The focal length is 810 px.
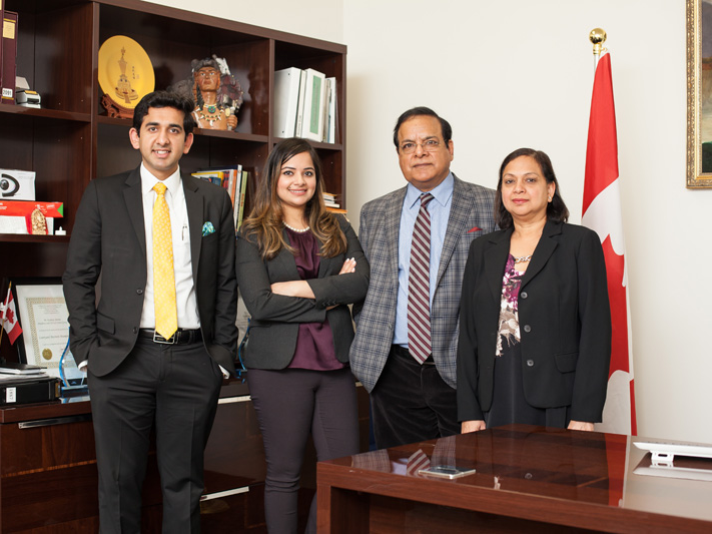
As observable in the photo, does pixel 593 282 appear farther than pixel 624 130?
No

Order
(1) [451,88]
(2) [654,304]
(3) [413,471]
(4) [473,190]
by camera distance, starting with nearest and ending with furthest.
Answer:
1. (3) [413,471]
2. (4) [473,190]
3. (2) [654,304]
4. (1) [451,88]

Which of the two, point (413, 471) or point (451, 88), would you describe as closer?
point (413, 471)

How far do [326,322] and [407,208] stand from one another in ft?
1.63

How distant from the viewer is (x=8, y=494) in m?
2.53

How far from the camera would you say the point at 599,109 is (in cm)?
320

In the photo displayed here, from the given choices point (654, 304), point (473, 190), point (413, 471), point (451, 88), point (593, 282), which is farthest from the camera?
point (451, 88)

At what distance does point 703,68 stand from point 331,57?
5.43 ft

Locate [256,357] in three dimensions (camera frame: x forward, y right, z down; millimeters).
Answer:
(2613, -321, 292)

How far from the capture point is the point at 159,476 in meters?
2.92

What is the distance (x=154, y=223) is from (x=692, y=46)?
2.18 m

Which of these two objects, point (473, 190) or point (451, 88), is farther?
point (451, 88)

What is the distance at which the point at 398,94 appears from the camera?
13.8 feet

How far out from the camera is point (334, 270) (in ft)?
9.08

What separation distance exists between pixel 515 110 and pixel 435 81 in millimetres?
492

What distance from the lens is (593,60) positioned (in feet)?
11.5

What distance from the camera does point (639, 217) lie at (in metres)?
3.37

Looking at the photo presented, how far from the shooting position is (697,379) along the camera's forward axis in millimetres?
3234

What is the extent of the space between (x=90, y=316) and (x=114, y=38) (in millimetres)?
1267

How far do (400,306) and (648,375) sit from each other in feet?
4.21

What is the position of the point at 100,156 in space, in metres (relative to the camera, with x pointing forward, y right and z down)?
(3.33, -1.05, -0.45)

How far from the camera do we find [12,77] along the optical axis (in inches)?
110

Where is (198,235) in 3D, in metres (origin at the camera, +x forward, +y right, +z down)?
(2.71, -0.53, -0.10)
